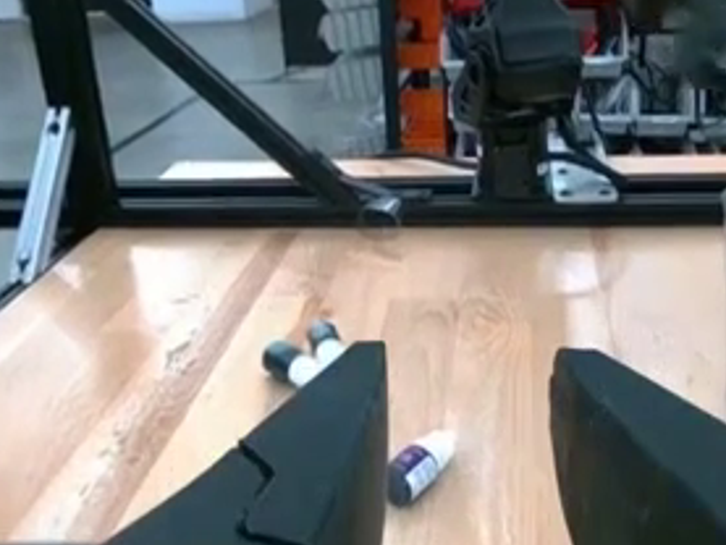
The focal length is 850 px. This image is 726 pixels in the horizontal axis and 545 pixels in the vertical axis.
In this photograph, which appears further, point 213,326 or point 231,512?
point 213,326

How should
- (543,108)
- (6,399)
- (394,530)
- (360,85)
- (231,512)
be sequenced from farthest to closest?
(360,85) > (543,108) > (6,399) > (394,530) > (231,512)

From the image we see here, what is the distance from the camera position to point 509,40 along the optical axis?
60.4 cm

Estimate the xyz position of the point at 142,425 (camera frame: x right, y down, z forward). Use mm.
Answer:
(-119, 83, 468)

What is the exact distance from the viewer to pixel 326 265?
643 millimetres

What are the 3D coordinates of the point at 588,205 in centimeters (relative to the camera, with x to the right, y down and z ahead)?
(17.9, -5.3, 66.9)

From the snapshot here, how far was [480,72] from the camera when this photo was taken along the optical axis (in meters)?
0.628

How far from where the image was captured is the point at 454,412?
0.457 m

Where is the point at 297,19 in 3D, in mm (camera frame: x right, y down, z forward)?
(-350, -1362, 4522)

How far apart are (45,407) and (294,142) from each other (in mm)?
304

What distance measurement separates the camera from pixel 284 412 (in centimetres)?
8.5

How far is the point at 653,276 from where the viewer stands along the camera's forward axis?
23.00 inches

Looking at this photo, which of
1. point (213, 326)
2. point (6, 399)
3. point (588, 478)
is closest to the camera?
point (588, 478)

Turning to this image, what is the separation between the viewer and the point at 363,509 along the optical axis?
0.264ft

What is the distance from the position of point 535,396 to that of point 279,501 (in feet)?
1.357

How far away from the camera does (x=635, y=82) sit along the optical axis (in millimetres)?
2344

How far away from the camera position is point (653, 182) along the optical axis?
0.699 m

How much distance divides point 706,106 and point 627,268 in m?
1.860

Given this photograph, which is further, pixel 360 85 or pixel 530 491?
pixel 360 85

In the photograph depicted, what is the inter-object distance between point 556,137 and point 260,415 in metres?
0.376

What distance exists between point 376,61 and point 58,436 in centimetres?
248.9

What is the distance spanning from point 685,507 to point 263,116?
25.72 inches

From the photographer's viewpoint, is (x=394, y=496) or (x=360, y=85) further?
(x=360, y=85)
